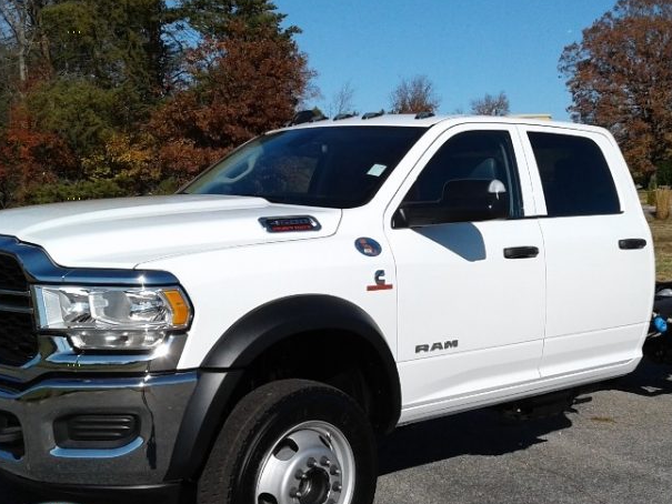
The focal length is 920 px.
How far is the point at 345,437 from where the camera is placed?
4.01 m

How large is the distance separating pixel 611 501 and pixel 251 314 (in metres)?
2.41

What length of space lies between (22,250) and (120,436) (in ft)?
2.75

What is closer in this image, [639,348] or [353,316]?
[353,316]

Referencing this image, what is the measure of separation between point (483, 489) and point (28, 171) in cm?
2681

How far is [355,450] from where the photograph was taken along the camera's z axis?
159 inches

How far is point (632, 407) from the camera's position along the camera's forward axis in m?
7.11

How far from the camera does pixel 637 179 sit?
6472cm

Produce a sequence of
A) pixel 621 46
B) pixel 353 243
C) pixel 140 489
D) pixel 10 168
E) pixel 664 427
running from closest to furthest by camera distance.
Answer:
pixel 140 489 < pixel 353 243 < pixel 664 427 < pixel 10 168 < pixel 621 46

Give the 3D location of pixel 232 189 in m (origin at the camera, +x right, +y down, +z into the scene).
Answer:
(-0.58, -0.36, 5.25)

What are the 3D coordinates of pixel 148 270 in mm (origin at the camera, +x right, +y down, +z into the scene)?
(-716, 69, 3574)

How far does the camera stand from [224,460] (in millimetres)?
3624

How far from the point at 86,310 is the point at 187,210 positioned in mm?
964

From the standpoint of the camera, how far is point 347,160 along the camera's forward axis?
16.4 ft

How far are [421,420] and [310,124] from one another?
1.99 m

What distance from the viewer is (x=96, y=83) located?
33941 millimetres

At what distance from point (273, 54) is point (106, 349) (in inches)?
969

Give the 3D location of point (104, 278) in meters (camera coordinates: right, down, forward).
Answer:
(-0.87, 0.10, 3.55)

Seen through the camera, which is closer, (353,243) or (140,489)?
(140,489)

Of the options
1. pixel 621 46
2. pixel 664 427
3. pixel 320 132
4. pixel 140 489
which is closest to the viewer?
pixel 140 489

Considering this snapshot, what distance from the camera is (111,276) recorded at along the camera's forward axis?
356 cm

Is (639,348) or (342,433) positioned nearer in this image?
(342,433)

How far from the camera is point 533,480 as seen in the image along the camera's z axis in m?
5.30
